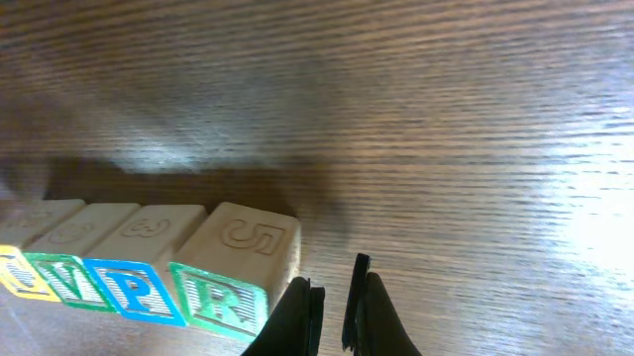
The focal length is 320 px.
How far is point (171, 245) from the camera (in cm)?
10.4
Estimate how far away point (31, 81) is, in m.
0.113
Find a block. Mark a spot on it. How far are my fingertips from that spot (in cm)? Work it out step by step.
Where the fingertips would meet: pixel (313, 294), depth: about 9.5 cm
Block: pixel (234, 266), depth: about 9.1 cm
Ahead = object depth - fingertip depth = 9.1 - 9.5 = -0.4 cm
Right of the fingertips: about -2.3 cm
Down from the fingertips: about -0.9 cm
Straight-line distance = sqrt(ahead^2 + right^2 + down^2) = sqrt((-0.4)^2 + (-2.3)^2 + (-0.9)^2) = 2.5 cm
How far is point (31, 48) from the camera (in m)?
0.105
